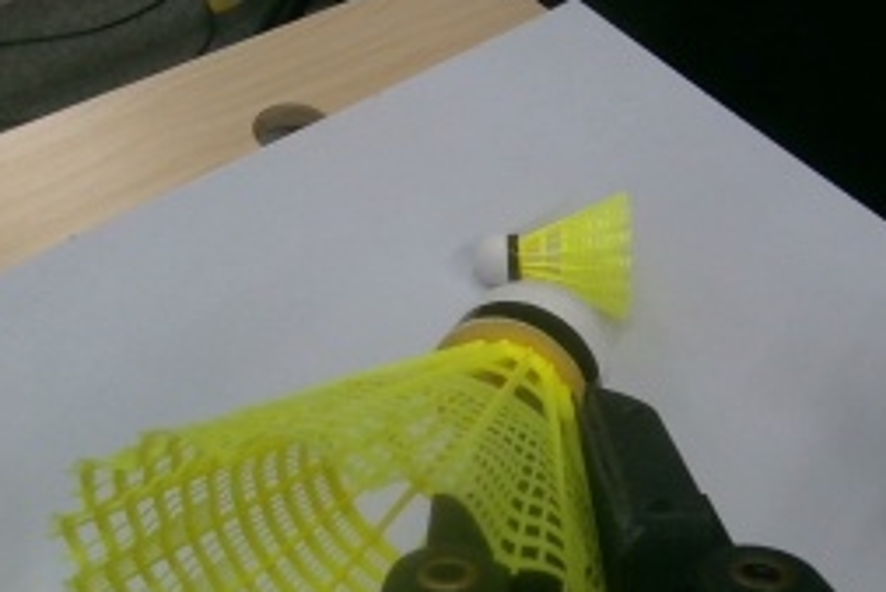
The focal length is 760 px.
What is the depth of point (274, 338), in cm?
36.2
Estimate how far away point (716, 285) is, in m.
0.443
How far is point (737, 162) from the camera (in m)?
0.504
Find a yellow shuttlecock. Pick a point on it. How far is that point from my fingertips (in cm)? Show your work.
Where the fingertips would meet: at (553, 456), depth ~ 11.4 cm
Yellow shuttlecock: at (572, 253), depth ~ 38.1 cm
Ahead = object depth - fingertip depth = 38.1 - 11.4 = 26.7 cm
Right of the fingertips ~ 3.3 cm
Down from the fingertips ~ -8.4 cm
Distance = sqrt(ahead**2 + right**2 + down**2) = sqrt(26.7**2 + 3.3**2 + (-8.4)**2) = 28.2 cm
